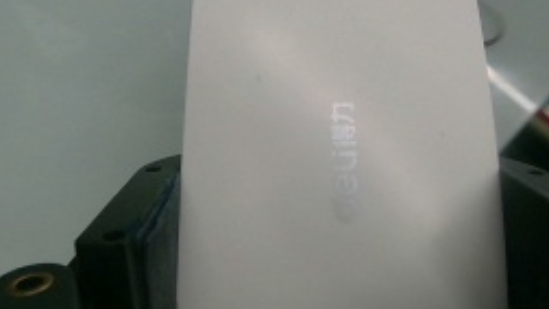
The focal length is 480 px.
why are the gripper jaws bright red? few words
They're black, not red.
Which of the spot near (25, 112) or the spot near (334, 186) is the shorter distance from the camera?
spot near (334, 186)
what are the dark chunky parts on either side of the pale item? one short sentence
They look like the jaws of the gripper.
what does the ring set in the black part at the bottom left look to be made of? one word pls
Metal
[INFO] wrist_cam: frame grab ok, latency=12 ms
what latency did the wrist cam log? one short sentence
The wrist cam logged a latency of 12 ms.
